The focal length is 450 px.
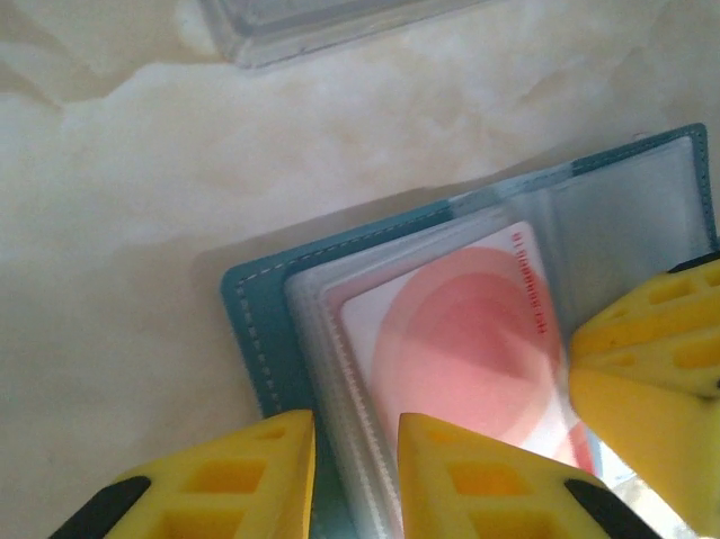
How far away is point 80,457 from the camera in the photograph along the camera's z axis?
0.083 metres

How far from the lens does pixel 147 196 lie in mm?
87

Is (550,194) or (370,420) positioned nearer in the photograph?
(370,420)

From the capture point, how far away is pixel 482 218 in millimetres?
107

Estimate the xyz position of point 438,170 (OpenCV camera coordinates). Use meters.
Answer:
(0.020, -0.026, 0.115)

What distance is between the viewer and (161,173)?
88 mm

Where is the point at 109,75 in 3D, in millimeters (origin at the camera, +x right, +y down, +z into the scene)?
(-48, -37, 84)

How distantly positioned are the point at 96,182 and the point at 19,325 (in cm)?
3.0

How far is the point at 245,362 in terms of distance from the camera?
0.313ft

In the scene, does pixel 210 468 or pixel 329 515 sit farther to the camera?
pixel 329 515

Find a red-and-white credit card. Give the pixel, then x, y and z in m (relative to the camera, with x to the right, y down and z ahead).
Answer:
(462, 337), at (0.024, 0.016, 0.103)

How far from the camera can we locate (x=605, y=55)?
14.0 centimetres

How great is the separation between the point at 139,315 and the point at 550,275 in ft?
0.328

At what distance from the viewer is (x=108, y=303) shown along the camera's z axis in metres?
0.085

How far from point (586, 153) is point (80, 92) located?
0.135 m

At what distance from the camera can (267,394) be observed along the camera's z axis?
3.70 inches

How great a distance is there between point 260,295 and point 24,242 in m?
0.044

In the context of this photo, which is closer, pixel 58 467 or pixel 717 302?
pixel 58 467

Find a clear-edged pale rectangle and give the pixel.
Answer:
(316,27)
